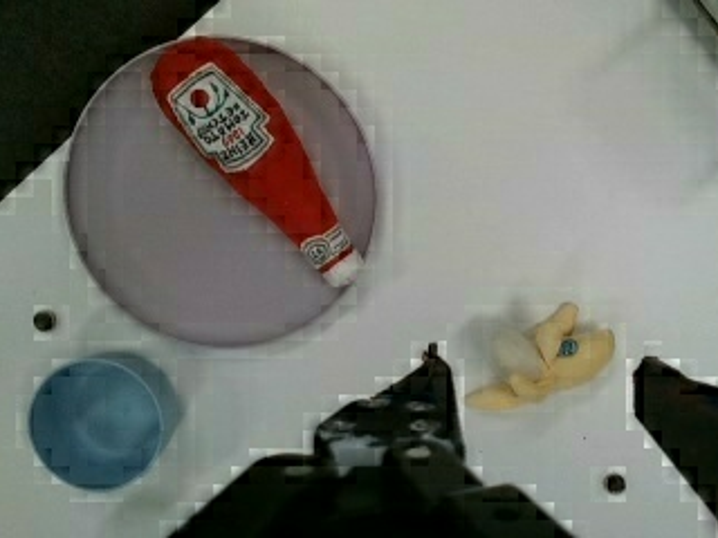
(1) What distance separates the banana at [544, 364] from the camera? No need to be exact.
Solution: Approx. 55 centimeters.
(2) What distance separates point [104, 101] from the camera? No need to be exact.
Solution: Approx. 55 centimeters.
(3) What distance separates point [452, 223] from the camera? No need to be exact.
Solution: Approx. 58 centimeters.
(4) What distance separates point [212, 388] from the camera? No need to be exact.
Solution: Approx. 59 centimeters.
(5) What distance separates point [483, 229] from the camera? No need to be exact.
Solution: Approx. 58 centimeters.
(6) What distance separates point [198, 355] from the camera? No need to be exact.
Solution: Approx. 59 centimeters.
